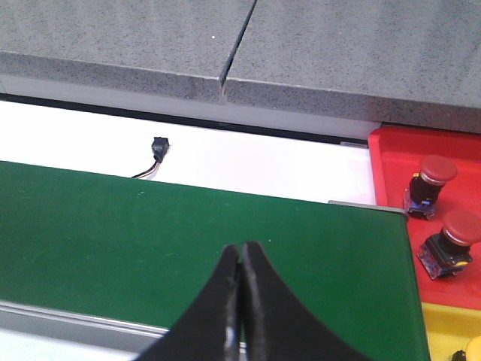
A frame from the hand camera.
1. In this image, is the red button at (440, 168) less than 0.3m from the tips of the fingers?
no
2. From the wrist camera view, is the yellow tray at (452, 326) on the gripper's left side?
no
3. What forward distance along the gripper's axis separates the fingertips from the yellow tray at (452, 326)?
about 0.180m
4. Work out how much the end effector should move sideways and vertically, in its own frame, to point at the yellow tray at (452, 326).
0.196m right; 0.188m down
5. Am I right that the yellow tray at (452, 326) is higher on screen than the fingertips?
no
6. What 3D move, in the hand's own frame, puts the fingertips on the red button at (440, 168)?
0.212m right; 0.067m down; 0.281m forward
